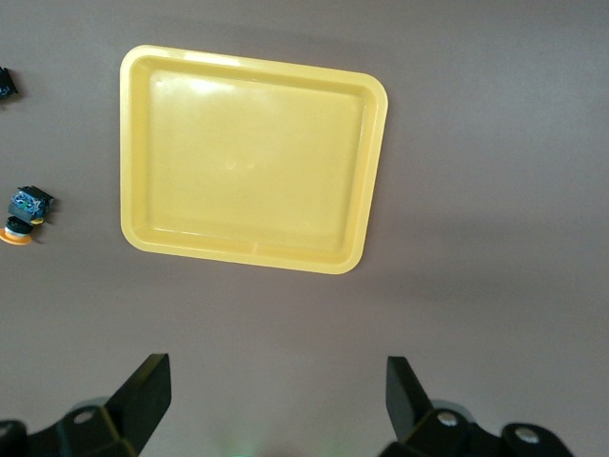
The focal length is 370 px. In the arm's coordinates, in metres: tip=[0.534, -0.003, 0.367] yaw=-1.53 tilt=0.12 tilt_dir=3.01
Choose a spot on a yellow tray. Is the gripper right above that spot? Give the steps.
Yellow tray: pixel (250, 154)
Going straight down, the gripper lands at: (302, 211)
Offset right in the image ≈ -0.069 m
Offset up in the image ≈ 0.080 m
Image right, in the arm's axes = (cos(yaw), sin(yaw)) = (cos(-1.53), sin(-1.53)) = (0.041, -0.999)
Image up, in the arm's axes = (-sin(yaw), cos(yaw)) = (0.999, 0.041)
Move = offset right × image right + offset up × image up = -0.069 × (0.041, -0.999) + 0.080 × (0.999, 0.041) = (0.077, 0.072) m
Goal = tip + move = (0.534, -0.003) + (0.077, 0.072) = (0.611, 0.069) m
Distance to move = √(0.077² + 0.072²) = 0.105 m
Lined up (within 0.02 m)? 0.105 ≥ 0.02, so no
